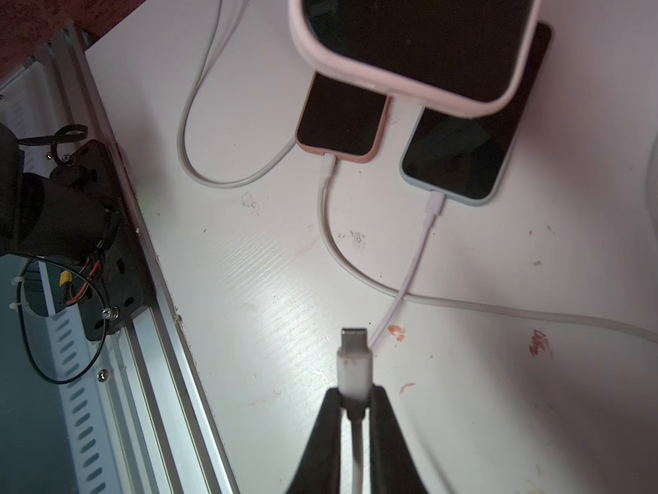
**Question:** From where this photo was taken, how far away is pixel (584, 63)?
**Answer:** 20.1cm

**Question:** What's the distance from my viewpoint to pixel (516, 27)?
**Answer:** 8.2cm

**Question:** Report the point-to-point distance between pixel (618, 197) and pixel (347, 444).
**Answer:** 24.4cm

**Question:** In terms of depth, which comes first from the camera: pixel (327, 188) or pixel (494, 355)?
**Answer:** pixel (494, 355)

